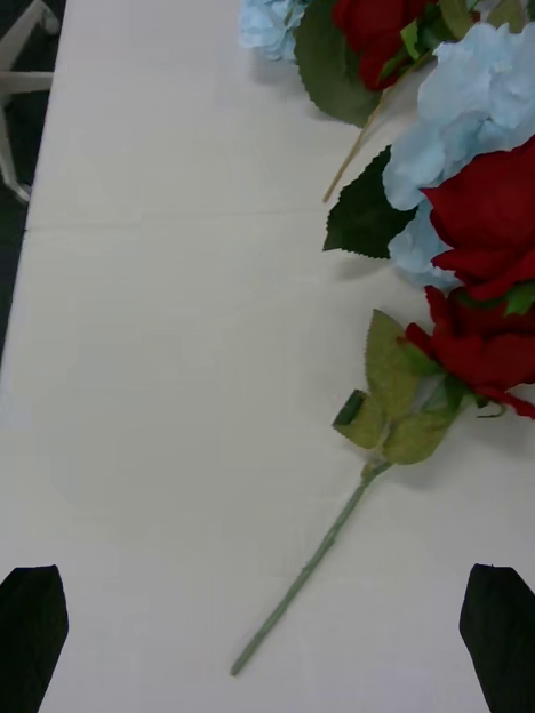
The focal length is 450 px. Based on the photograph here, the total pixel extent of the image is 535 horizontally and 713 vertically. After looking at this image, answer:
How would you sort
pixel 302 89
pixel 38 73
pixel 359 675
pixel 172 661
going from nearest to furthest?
1. pixel 359 675
2. pixel 172 661
3. pixel 302 89
4. pixel 38 73

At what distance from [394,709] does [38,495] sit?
305mm

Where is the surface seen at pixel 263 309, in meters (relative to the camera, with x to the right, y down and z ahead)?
(-0.003, -0.036, 0.342)

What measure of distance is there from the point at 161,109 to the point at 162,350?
0.224 m

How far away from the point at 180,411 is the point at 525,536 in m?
0.246

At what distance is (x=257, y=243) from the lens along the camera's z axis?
1.158 ft

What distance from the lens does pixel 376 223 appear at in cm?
29.9

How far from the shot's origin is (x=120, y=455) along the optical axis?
1.165 ft

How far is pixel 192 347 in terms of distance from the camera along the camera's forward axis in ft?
1.159

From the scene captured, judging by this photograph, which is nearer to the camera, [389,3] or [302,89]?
[389,3]

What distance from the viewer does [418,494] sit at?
0.291m

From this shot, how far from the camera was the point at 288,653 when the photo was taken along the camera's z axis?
0.973 feet

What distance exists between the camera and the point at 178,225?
1.233 ft

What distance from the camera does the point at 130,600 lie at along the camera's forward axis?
1.092 ft

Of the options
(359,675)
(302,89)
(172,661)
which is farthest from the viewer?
(302,89)

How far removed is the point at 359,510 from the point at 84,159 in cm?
39.0

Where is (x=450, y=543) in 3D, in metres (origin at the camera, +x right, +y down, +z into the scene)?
(0.116, 0.118, 0.281)

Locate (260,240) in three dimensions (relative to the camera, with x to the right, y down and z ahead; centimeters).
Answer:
(-0.6, -9.1, 35.3)

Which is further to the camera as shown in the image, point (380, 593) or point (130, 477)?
point (130, 477)

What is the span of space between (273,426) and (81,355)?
0.180 metres

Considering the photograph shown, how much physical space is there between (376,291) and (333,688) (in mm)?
266

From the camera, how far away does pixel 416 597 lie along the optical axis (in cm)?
28.1
